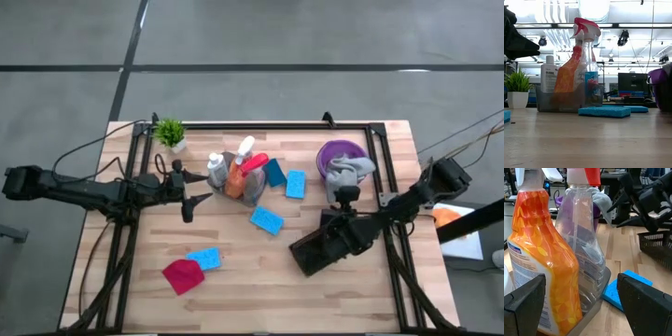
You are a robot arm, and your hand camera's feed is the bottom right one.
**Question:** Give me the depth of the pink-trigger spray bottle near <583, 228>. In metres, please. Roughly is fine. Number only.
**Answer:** 0.22

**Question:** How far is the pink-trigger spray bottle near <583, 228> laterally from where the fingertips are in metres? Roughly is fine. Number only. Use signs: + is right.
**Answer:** 0.01

